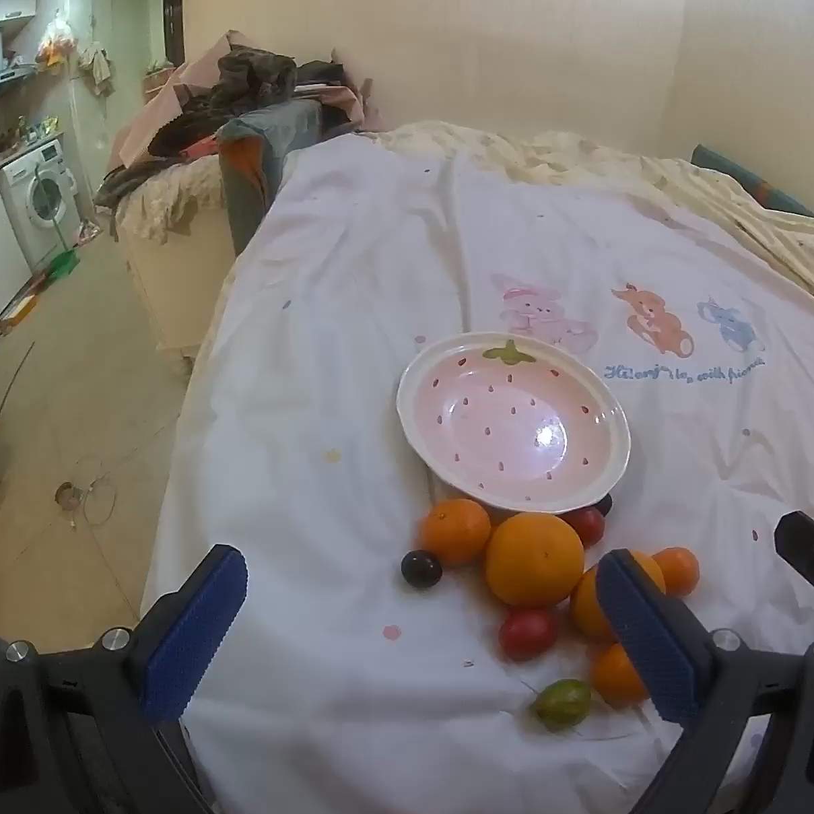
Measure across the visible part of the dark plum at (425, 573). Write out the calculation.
True size ≈ 2.6 cm
Edges: (404, 556), (437, 583)
Size in the image = sqrt((437 - 404)^2 + (583 - 556)^2) = 43 px
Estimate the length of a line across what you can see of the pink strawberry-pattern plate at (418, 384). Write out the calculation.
True size ≈ 19.6 cm
Edges: (407, 367), (620, 478)
Size in the image = sqrt((620 - 407)^2 + (478 - 367)^2) = 240 px
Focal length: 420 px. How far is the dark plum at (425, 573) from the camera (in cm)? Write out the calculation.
Depth = focal length * true size / size in the image = 420 * 2.6 / 43 = 25.4 cm
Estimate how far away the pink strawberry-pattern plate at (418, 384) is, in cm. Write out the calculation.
Depth = focal length * true size / size in the image = 420 * 19.6 / 240 = 34.3 cm
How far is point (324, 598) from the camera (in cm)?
22.2
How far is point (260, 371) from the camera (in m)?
0.333
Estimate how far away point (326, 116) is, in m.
0.767
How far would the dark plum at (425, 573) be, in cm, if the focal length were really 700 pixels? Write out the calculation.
Depth = focal length * true size / size in the image = 700 * 2.6 / 43 = 42.3 cm
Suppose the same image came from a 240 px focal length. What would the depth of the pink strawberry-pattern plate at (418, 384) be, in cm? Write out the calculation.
Depth = focal length * true size / size in the image = 240 * 19.6 / 240 = 19.6 cm
